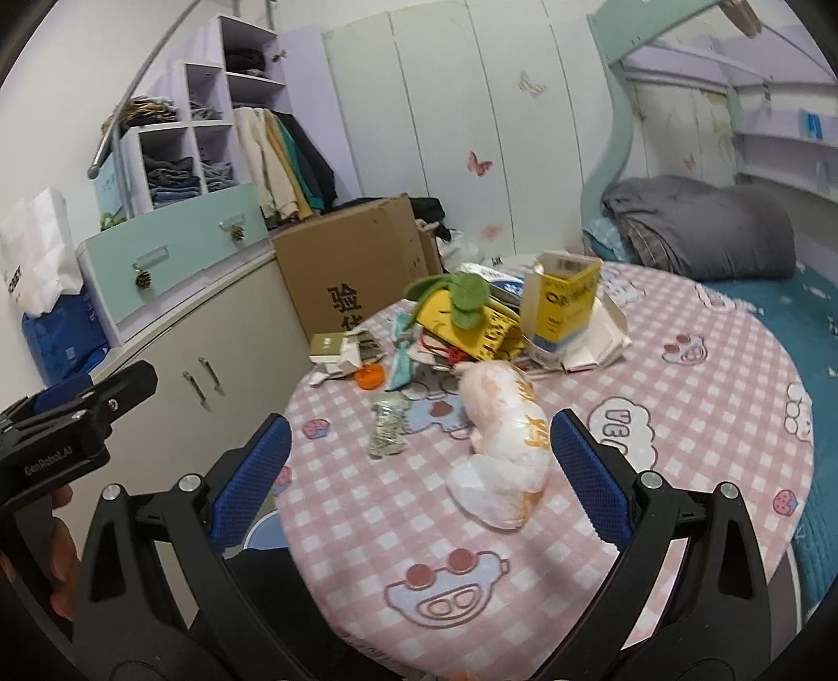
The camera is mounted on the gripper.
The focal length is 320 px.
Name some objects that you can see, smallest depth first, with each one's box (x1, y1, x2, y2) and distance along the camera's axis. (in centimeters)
- white plastic bag: [446, 361, 556, 530], 16.2 cm
- yellow cardboard box: [521, 252, 601, 367], 22.5 cm
- green plush toy: [404, 272, 519, 330], 27.3 cm
- orange round object: [354, 364, 385, 390], 32.5 cm
- folded jeans: [191, 106, 223, 120], 85.3 cm
- folded jeans: [202, 162, 233, 181], 96.2 cm
- large brown cardboard box: [273, 194, 427, 339], 101.8 cm
- white plastic bag: [437, 229, 485, 272], 142.2 cm

